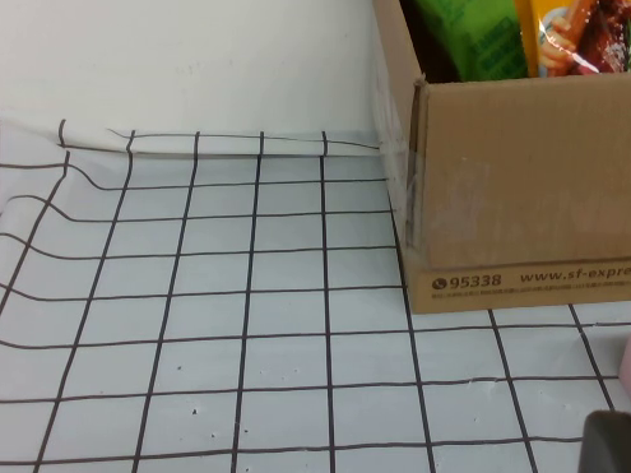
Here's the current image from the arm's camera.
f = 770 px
[request] is the checked tablecloth @ [253, 375] further away than 30 centimeters from cam
Answer yes or no.
[reply] yes
[request] is the surface at [300, 250] further away than 100 centimeters from cam
Answer yes or no.
[reply] no
[request] is the surface at [301, 273] further away than 20 centimeters from cam
Answer yes or no.
[reply] yes
